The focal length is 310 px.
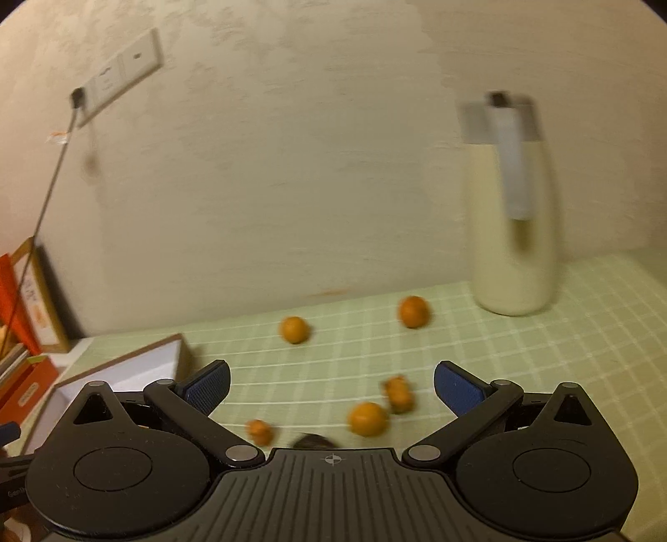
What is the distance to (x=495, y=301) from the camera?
36.1 cm

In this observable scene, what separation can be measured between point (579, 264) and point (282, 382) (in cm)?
50.6

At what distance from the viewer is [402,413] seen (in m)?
0.28

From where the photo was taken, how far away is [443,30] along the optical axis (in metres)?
0.31

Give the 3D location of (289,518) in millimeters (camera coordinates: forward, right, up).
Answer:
(40, -7, -37)

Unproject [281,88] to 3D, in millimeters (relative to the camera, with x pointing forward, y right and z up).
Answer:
(390, -73, 295)

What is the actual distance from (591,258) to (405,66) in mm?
441

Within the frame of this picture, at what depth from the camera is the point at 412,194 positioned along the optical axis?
0.44 meters

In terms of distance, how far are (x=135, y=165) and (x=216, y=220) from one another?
20.8 cm

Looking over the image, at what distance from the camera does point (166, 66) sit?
378 millimetres

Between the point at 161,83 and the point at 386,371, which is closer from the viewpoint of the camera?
the point at 386,371

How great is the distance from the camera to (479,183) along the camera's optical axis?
1.025 feet

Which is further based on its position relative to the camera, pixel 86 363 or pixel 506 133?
pixel 86 363

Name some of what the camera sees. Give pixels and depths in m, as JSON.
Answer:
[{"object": "cream bottle", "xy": [515, 232], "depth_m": 0.301}, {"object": "wall socket", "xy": [118, 75], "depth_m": 0.379}]

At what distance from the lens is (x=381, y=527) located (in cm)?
3.8

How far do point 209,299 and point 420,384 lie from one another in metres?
0.43

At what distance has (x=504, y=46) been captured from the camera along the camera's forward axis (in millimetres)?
302
